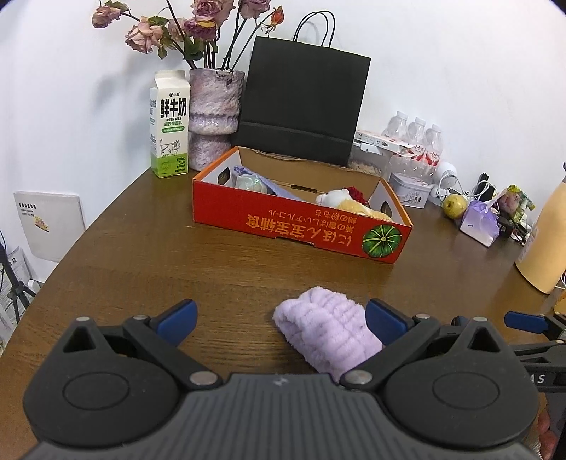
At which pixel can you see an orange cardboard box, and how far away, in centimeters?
(301,226), 37.1 centimeters

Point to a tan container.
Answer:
[547,241]

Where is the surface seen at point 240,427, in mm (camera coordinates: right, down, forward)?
(-8, 38, 43)

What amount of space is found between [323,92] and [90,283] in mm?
533

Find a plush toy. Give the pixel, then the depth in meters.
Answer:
(348, 205), 0.373 meters

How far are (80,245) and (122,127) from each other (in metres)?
0.47

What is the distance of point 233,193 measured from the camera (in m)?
0.36

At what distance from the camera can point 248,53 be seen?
532 millimetres

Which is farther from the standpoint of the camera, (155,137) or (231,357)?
(155,137)

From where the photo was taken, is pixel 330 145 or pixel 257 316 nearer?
pixel 257 316

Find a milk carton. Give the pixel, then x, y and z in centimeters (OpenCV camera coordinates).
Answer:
(169,124), at (-23.0, -22.8, 47.1)

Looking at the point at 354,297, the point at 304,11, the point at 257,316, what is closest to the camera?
the point at 257,316

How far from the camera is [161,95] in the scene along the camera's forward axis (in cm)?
42.5

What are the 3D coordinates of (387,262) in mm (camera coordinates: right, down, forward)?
(163, 40, 384)

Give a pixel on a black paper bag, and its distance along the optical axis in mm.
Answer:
(301, 103), 508 mm

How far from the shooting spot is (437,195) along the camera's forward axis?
68.5 cm

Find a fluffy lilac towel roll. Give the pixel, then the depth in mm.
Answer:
(327, 334), 196 mm

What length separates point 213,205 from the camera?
37.2cm

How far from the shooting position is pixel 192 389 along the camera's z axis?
0.179ft

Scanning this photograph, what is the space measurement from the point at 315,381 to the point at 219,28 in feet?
1.73

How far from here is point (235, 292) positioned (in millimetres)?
289

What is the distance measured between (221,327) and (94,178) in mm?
736

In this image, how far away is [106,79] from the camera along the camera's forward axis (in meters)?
0.52
